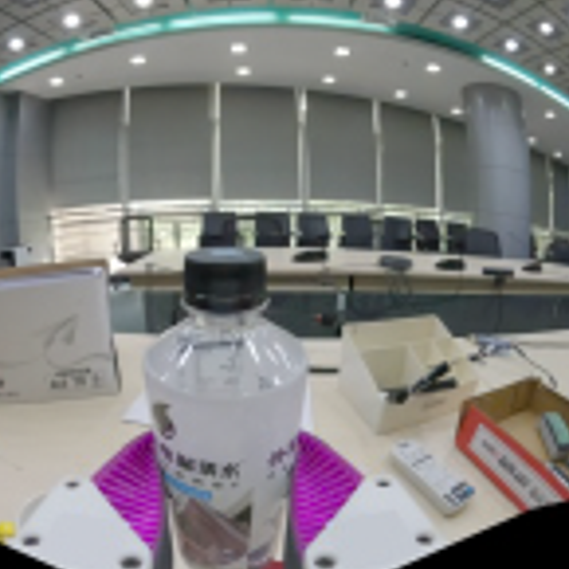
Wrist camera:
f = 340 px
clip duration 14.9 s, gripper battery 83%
Q1. Tell me the distance from the viewpoint to the spot at pixel (158,166). Report lengths in meters. A rough figure will do.
A1. 4.6 meters

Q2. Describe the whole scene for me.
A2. A wide-angle wrist view shows a labelled clear bottle with a black cap between purple ribbed gripper fingers, above a pale tabletop. Around it on the table are a printed box, a cream compartment organizer, a small white device and an open red-edged cardboard box. Behind are a long table with dark chairs, a row of grey blinds, a round column and a ceiling full of spotlights.

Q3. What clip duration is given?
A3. 14.9 s

Q4. The table seen at (64,449) closer than the bottle seen at (225,410)?
A4. no

Q5. Guess how far the spot at pixel (417,88) is from the lens. Report lengths in meters. A rough figure will do.
A5. 4.3 meters

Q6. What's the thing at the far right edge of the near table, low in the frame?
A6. It's an open cardboard box with a red and white front.

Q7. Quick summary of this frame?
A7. A clear bottle with a black cap stands right in front of the gripper, with a pale table and a conference room behind it.

